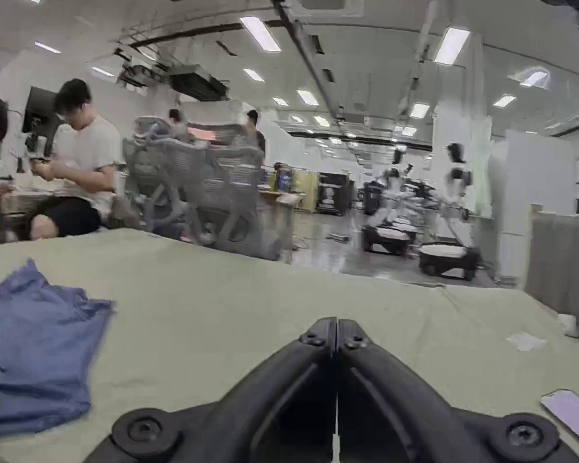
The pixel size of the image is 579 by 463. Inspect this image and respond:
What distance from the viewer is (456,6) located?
125.92 inches

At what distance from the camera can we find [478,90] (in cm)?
422.1

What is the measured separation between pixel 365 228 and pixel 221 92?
5382 mm

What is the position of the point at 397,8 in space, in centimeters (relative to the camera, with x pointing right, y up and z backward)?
(188.4, 425.1, -370.7)

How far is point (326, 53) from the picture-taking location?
19.260ft

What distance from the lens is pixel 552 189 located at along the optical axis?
2003 millimetres

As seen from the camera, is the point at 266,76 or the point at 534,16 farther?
the point at 266,76

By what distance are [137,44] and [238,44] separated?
262.7 centimetres

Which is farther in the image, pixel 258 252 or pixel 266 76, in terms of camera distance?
pixel 266 76

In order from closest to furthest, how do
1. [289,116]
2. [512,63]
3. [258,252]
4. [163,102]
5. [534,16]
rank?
1. [258,252]
2. [534,16]
3. [512,63]
4. [163,102]
5. [289,116]

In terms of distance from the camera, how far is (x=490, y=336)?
53.7 centimetres

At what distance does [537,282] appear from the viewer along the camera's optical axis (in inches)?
28.58

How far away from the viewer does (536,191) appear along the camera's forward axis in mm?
2113

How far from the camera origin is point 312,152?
7.332 metres

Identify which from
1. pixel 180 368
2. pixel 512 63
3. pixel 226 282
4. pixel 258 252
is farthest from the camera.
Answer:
pixel 512 63

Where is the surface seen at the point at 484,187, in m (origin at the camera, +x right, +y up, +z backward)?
(2.549, 0.536, -2.914)

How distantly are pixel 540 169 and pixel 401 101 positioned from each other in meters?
5.337

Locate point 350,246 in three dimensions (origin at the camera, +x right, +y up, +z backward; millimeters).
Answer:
(887, -233, -3946)

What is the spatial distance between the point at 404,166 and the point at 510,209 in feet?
5.618

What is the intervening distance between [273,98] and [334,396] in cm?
818.2

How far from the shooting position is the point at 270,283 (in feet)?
2.966

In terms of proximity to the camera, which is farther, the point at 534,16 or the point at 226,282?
the point at 534,16

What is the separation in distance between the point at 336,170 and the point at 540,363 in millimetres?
7069
